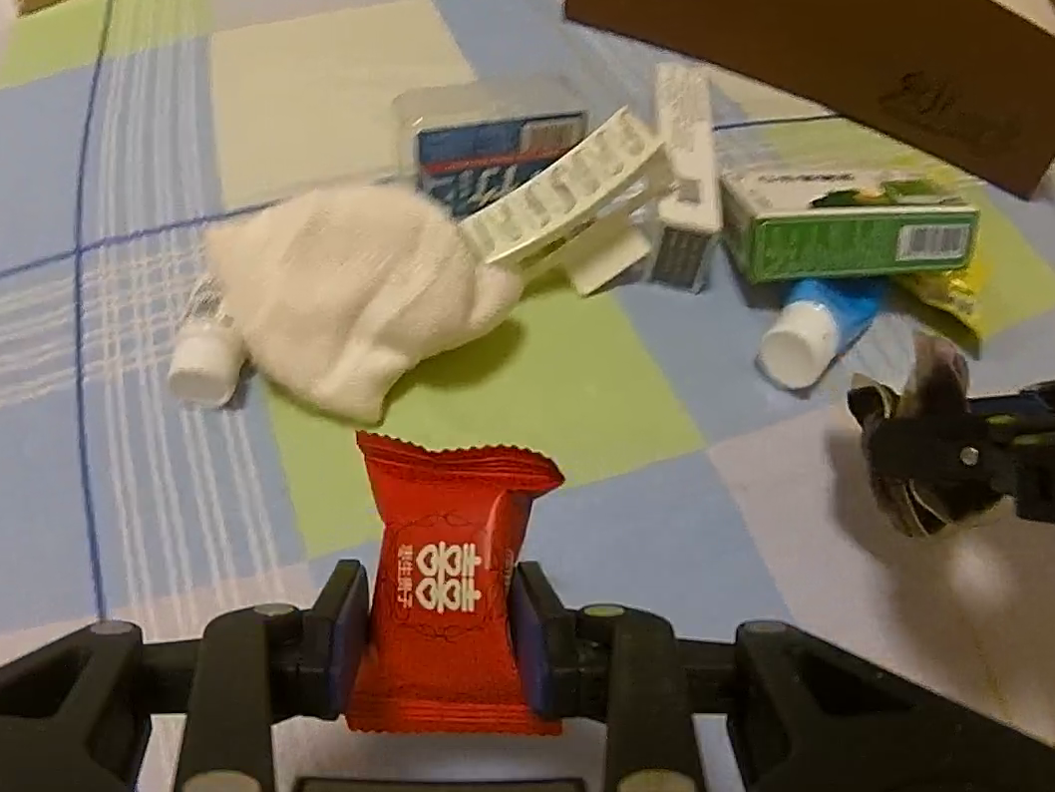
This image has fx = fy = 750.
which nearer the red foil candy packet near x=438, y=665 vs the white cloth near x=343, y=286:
red foil candy packet
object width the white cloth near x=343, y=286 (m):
0.082
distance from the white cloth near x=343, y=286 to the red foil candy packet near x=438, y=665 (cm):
14.6
